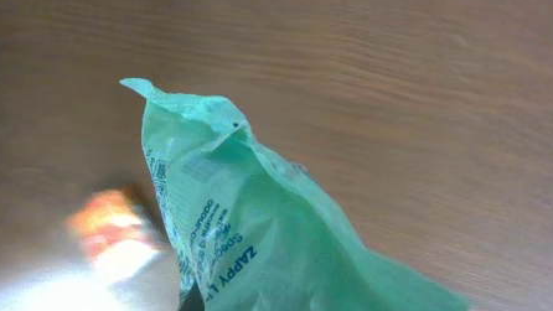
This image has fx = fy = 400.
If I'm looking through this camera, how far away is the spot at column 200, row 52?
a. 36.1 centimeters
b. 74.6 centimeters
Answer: a
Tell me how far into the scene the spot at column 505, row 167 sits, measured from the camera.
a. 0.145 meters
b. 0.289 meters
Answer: b
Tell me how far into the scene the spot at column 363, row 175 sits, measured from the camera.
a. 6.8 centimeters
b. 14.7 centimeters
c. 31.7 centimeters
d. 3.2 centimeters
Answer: c
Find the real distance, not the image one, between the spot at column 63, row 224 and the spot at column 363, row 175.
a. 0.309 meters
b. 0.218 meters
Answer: a
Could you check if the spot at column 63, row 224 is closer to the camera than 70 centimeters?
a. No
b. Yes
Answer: b
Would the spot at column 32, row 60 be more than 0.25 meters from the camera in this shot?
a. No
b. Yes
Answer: b
